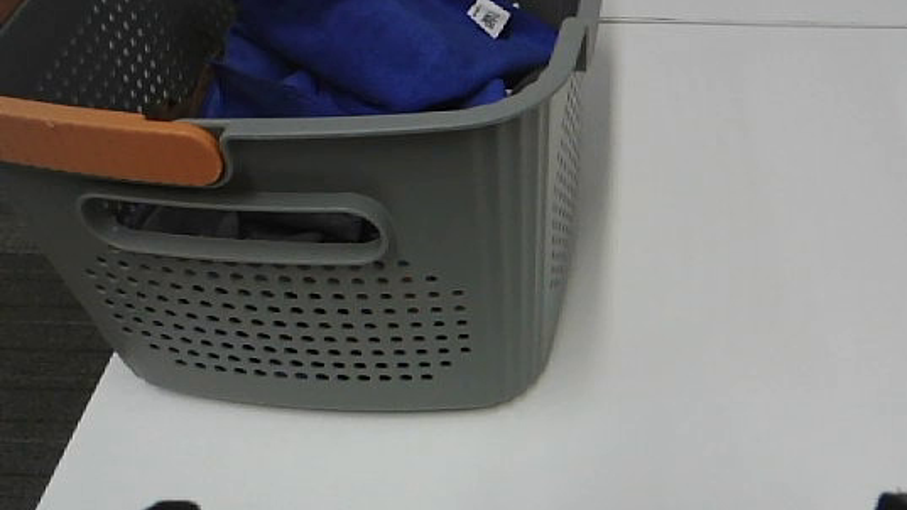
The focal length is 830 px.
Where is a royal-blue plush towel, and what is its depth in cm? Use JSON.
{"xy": [365, 41], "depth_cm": 48.2}
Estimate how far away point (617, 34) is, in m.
0.675
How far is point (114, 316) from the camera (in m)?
0.391
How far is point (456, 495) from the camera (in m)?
0.405
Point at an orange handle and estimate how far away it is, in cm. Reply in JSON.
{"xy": [107, 139], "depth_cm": 28.7}
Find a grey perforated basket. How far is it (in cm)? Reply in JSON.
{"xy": [336, 292], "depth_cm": 35.5}
